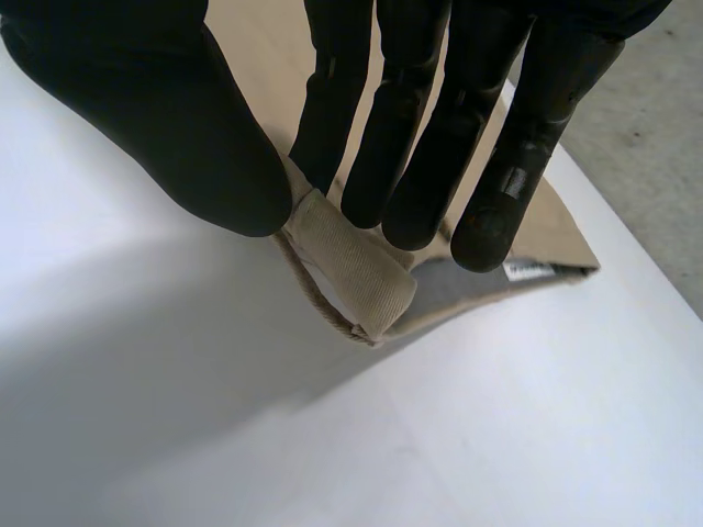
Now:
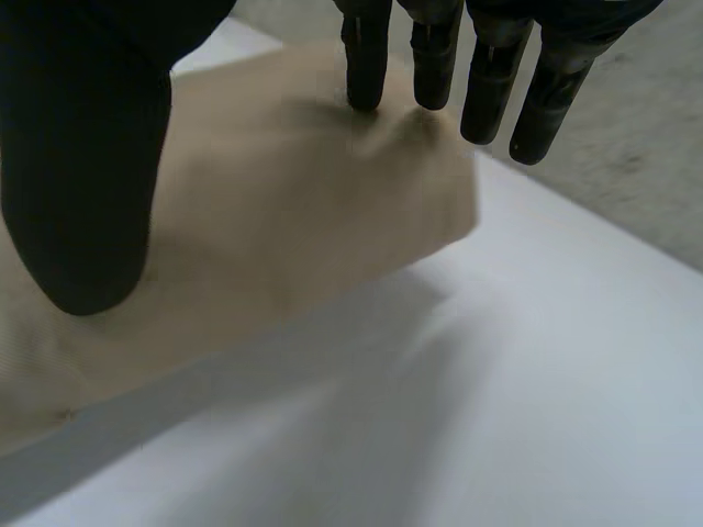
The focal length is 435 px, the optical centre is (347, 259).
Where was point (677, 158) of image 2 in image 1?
[672, 146]
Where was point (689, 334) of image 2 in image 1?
[608, 286]
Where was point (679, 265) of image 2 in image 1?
[630, 237]
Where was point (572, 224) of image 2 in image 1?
[561, 175]
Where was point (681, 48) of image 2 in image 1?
out of view
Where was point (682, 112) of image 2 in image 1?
[696, 105]
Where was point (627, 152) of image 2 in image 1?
[635, 126]
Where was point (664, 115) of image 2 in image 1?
[680, 103]
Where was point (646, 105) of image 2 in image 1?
[670, 88]
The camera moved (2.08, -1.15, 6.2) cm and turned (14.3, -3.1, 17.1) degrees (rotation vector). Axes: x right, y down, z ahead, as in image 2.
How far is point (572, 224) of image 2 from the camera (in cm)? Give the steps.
Match in image 1: (561, 175)
Lens distortion: small
Without the rotation = (561, 175) rotated by (-14.3, 3.1, -17.1) degrees = (565, 220)
Parallax in x = 565 - 572 = -7 px, too small to triangulate
Depth ≈ 49.3 cm
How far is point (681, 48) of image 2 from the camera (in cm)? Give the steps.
Match in image 1: out of view, so can't triangulate
Depth ≈ 46.1 cm
